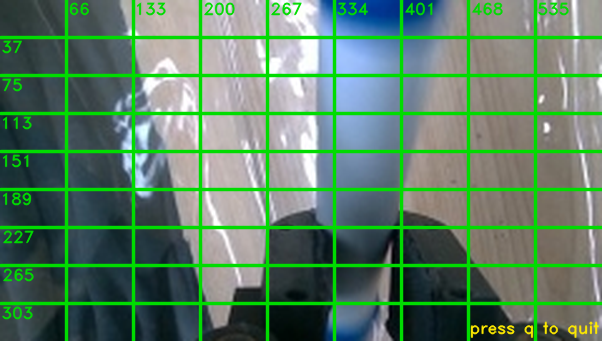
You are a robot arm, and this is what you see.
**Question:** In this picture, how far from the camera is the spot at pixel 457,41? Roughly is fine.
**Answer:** 163 millimetres

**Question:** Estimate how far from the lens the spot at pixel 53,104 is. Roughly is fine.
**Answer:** 236 millimetres

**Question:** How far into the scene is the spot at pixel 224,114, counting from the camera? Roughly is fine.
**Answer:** 187 millimetres

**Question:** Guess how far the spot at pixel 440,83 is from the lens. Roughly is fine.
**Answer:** 166 millimetres

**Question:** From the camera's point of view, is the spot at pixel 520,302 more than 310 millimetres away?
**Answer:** Nope

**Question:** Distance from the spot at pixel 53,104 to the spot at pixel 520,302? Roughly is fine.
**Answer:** 200 millimetres

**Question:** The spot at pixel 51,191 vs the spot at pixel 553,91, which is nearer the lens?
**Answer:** The spot at pixel 553,91

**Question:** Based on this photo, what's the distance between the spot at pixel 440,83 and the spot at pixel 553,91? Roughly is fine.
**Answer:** 32 millimetres

